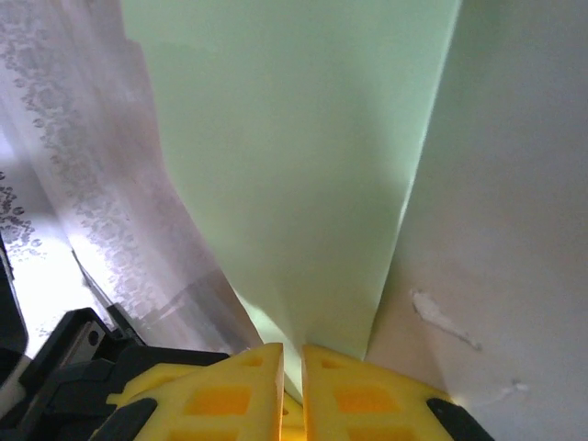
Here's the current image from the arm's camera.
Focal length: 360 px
Say the depth of the paper @ <295, 105>. Give it in inches.
2.6
Operator question: how far should I jog the arm left/right and up/down to center on the paper @ <295, 105>? Give it in inches.
left by 0.0 and up by 2.5
